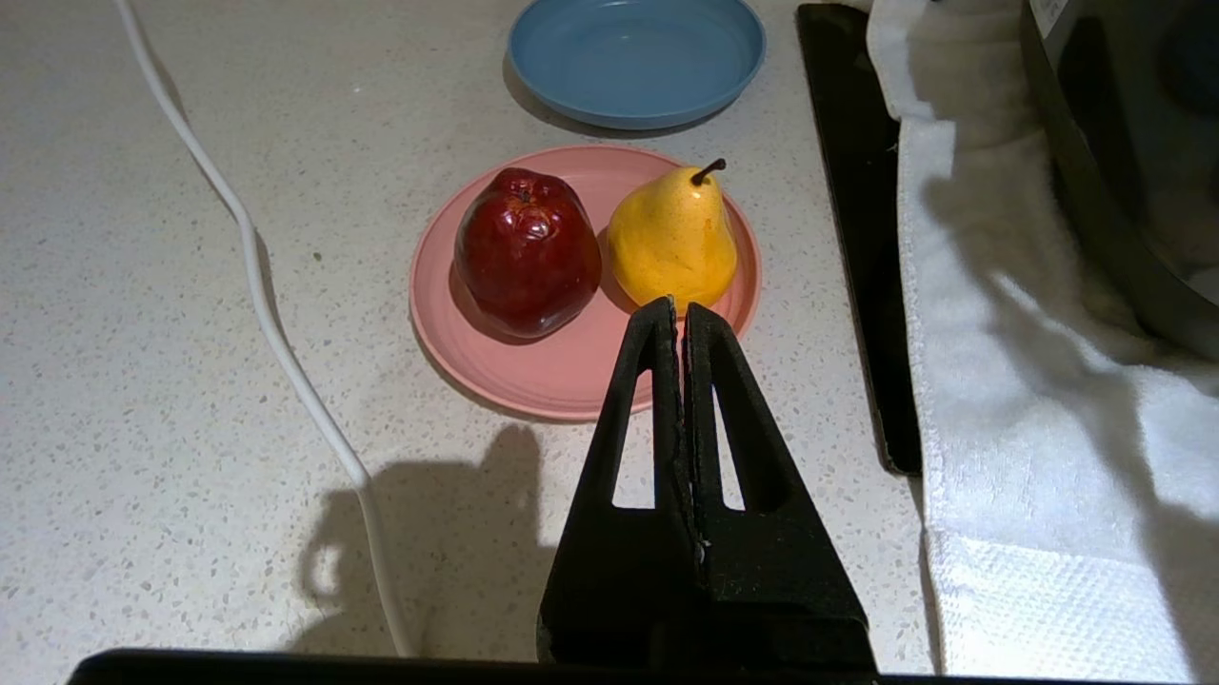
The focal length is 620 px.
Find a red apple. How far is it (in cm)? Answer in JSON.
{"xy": [527, 258], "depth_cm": 26.2}
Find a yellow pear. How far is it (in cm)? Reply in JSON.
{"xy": [670, 231], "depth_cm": 27.6}
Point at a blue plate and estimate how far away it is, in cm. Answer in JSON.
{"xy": [636, 65], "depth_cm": 45.0}
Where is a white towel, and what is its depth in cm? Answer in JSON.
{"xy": [1069, 410], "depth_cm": 29.8}
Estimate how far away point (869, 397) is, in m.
0.310
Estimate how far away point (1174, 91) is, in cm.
26.3
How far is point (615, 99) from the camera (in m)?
0.426
